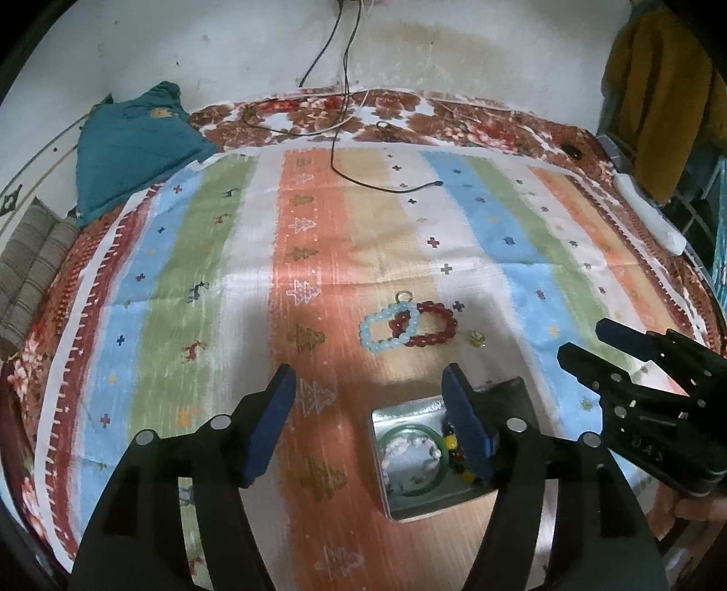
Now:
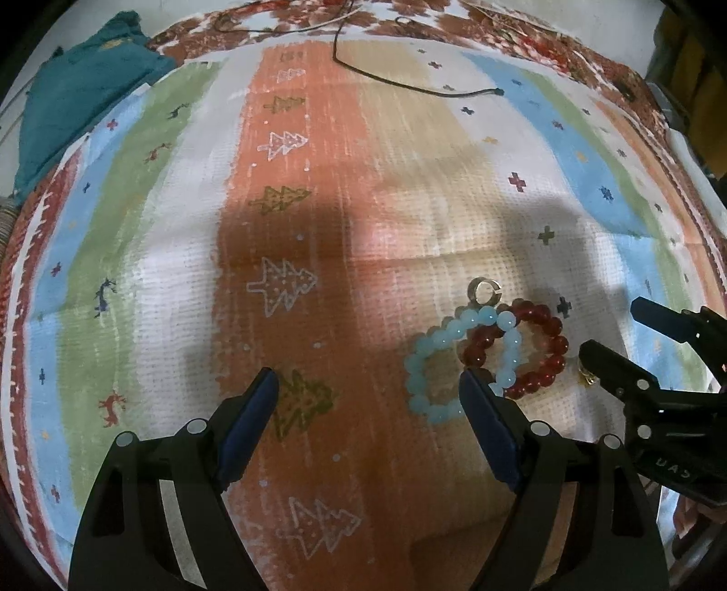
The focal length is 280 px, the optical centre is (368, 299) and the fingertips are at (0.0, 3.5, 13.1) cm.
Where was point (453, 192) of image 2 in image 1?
[391, 251]
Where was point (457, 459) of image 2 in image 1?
[386, 370]
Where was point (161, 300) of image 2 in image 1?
[238, 295]
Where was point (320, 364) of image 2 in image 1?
[320, 325]
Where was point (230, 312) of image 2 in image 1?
[278, 302]
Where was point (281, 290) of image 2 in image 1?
[303, 294]
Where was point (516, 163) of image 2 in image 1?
[435, 231]
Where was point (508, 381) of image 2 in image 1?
[414, 335]
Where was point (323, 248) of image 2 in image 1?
[324, 277]
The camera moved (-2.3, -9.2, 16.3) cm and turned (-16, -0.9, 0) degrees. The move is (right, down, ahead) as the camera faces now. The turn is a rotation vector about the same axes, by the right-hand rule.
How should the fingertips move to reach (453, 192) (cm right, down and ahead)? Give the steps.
In image 1: (391, 251)
Lens distortion: too large to triangulate
Depth by eye ≈ 18.6 cm
Right of the camera ≈ 6.2 cm
Down from the camera ≈ -7.8 cm
Offset = (right, down, depth) - fingertips = (6.2, -7.8, 18.6) - (0.0, 3.5, 13.1) = (6.2, -11.3, 5.5) cm
Between the fingers? no
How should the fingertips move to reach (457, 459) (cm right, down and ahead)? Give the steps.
In image 1: (386, 370)
Lens distortion: too large to triangulate
Depth by eye ≈ 12.8 cm
Right of the camera ≈ 4.8 cm
Down from the camera ≈ 8.6 cm
Offset = (right, down, depth) - fingertips = (4.8, 8.6, 12.8) - (0.0, 3.5, 13.1) = (4.8, 5.1, -0.3) cm
Between the fingers? no
